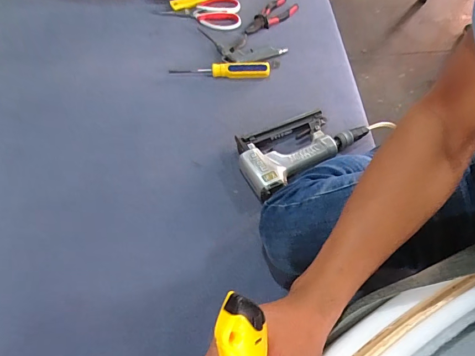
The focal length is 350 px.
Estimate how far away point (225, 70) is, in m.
0.690
